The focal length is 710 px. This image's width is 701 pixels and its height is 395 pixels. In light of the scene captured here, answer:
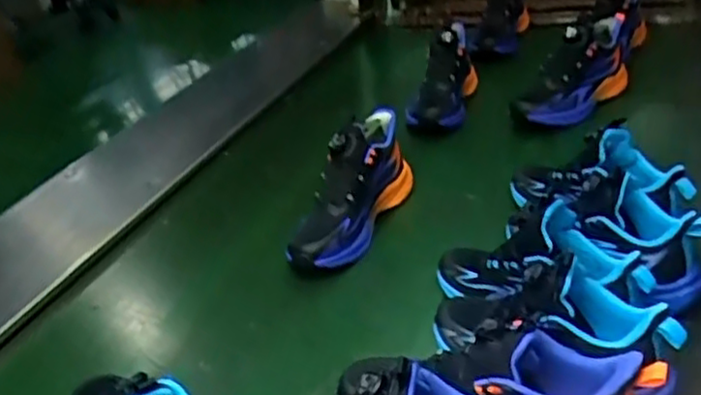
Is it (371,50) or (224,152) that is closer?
(224,152)

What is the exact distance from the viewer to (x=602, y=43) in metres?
1.326

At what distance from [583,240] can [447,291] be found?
16.0 cm

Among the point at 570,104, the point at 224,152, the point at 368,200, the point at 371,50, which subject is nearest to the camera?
the point at 368,200

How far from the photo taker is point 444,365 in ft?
1.981

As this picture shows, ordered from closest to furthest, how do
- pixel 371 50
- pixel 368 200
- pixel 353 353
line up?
pixel 353 353
pixel 368 200
pixel 371 50

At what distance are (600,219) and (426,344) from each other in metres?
0.225

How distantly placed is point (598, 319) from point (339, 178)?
39.8 centimetres

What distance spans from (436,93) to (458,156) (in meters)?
0.126

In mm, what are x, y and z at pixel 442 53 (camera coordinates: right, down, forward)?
(173, -269, 1329)

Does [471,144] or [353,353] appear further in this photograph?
[471,144]

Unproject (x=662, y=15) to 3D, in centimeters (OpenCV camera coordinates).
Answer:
(81.2, -47.2, 184.6)

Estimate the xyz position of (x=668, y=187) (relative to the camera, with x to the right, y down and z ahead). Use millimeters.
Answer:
(355, -11, 791)

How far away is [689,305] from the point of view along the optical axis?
2.333 feet

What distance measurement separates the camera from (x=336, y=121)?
140.6 centimetres

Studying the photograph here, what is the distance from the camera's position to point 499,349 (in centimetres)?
56.7

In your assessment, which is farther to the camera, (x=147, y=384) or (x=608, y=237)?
(x=608, y=237)

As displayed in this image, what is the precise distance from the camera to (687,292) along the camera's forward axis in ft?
2.332

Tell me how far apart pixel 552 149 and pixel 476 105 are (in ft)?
0.684

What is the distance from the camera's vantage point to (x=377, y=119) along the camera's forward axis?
103.6cm

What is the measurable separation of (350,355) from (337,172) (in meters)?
0.241

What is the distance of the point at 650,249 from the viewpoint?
71.6cm

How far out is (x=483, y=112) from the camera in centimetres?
131.4
